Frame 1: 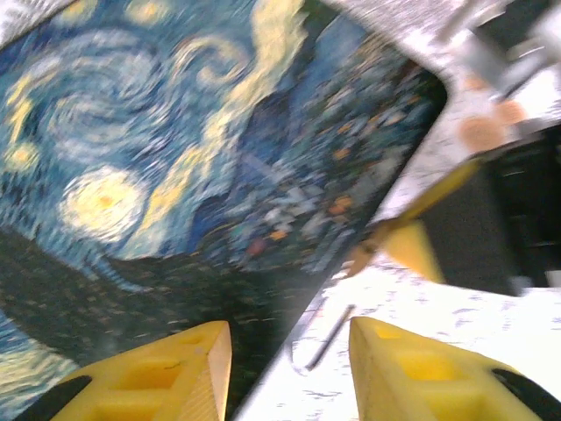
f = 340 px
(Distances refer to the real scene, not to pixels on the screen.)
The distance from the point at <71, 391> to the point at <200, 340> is 3 centimeters.
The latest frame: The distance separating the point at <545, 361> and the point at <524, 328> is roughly 2 centimeters.
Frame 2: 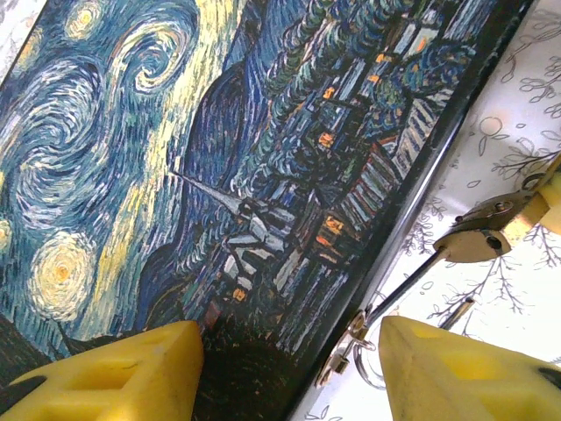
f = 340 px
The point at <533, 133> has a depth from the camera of 15 centimeters.
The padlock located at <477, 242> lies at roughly 11 centimeters from the camera.
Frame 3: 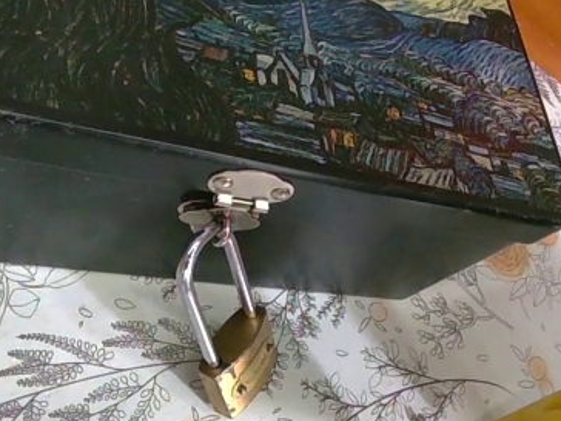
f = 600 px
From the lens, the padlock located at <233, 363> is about 18 centimeters away.
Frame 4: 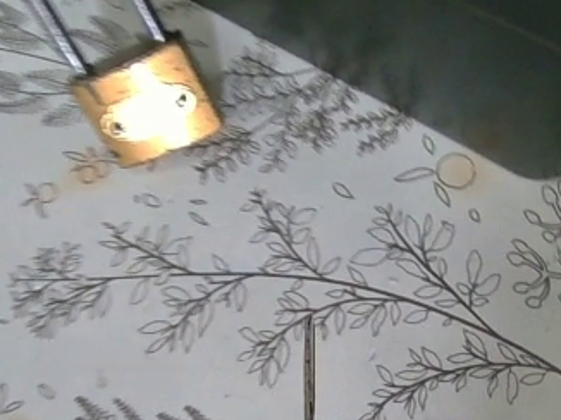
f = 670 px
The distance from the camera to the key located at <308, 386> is 16 centimeters.
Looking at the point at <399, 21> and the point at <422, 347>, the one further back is the point at <422, 347>.
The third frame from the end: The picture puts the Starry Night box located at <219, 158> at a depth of 10 centimeters.
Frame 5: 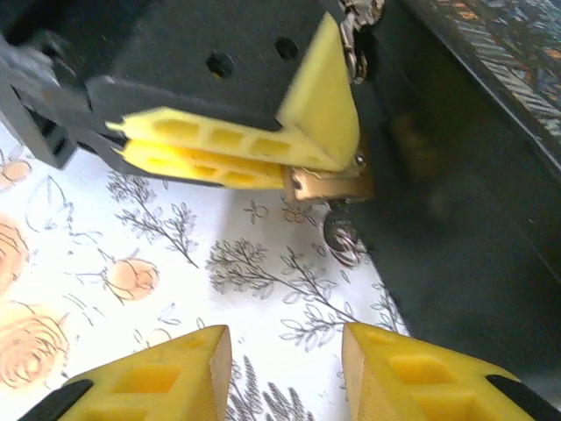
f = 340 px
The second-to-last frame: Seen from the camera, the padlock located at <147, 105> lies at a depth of 16 centimeters.
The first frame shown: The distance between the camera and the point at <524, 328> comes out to 23 centimeters.
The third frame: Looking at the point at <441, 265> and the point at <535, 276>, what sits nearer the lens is the point at <441, 265>.
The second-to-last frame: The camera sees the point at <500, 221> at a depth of 16 centimeters.
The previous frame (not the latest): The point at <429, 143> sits 16 centimeters from the camera.
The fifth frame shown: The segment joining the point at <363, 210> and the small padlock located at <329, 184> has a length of 4 centimeters.
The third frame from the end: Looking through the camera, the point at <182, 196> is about 16 centimeters away.
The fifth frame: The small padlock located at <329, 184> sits 10 centimeters from the camera.
